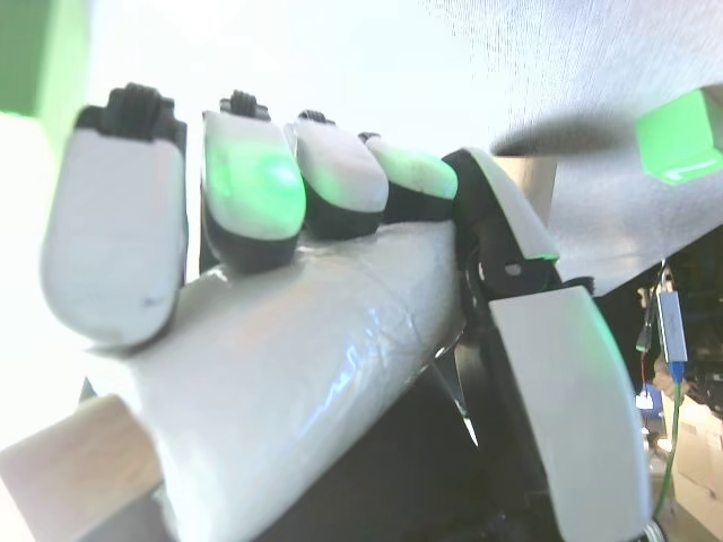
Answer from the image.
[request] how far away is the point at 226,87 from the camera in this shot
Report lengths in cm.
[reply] 14 cm
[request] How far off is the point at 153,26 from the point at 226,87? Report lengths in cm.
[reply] 3 cm
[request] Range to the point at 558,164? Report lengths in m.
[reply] 0.20 m
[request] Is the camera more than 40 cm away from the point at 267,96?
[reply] no
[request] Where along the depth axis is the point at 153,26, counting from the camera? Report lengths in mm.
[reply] 110 mm
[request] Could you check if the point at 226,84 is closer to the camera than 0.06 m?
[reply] no
